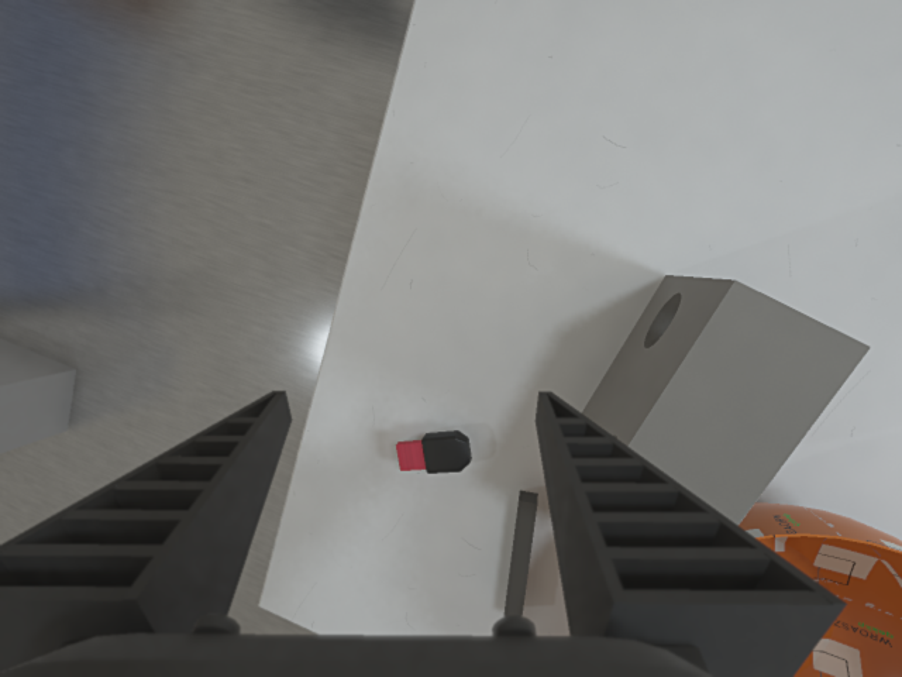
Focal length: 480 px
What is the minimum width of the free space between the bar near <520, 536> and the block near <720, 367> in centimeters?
4.4

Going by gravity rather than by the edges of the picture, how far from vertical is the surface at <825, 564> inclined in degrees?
56

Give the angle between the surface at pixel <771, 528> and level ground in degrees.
90

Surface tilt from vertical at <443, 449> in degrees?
90

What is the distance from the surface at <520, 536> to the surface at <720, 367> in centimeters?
16.8

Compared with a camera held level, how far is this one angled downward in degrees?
76

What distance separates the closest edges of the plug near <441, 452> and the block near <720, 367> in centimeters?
6.1

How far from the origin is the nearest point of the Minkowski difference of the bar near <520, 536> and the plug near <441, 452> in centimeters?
3.5

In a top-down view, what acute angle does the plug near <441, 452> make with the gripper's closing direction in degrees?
9

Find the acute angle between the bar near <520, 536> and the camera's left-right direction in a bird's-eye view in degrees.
84

